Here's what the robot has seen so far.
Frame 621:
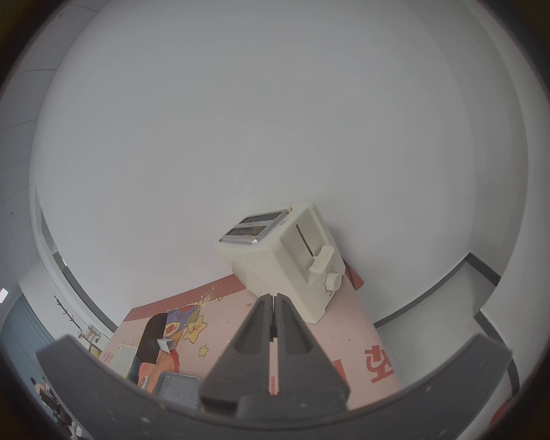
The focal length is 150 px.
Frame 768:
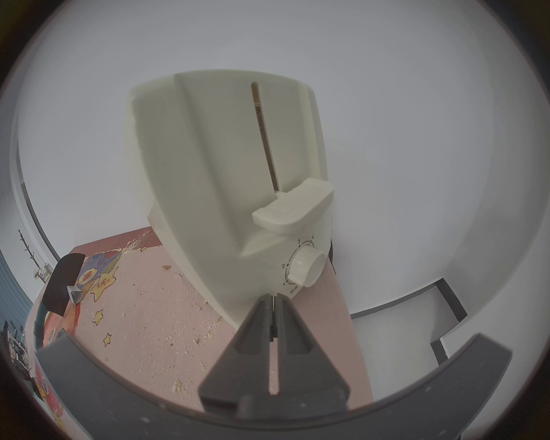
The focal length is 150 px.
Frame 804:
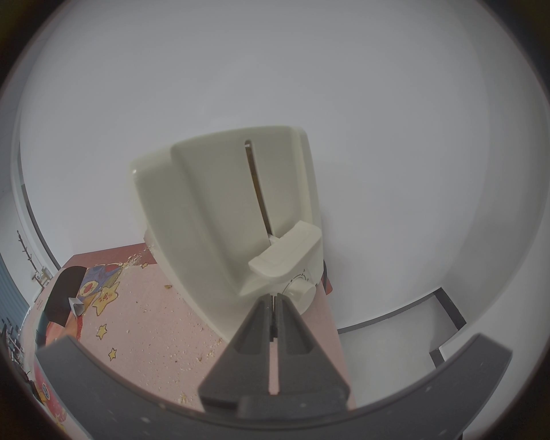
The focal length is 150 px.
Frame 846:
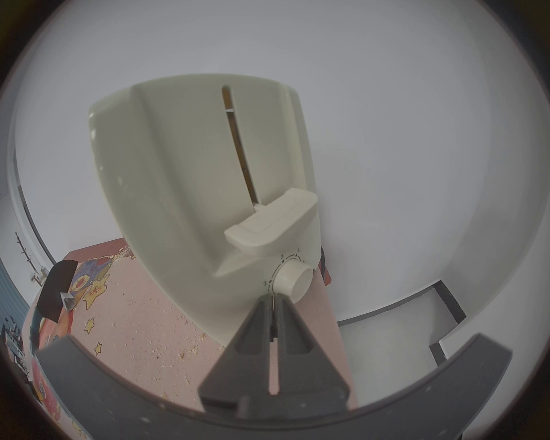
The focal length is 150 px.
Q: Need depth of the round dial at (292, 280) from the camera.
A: Approximately 8.6 cm.
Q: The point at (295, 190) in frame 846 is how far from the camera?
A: Approximately 8.6 cm.
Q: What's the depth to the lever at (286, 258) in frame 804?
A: Approximately 8.2 cm.
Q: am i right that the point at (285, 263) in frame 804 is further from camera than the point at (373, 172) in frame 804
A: Nope.
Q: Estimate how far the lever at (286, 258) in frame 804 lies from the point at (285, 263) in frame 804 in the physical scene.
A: Approximately 0.4 cm.
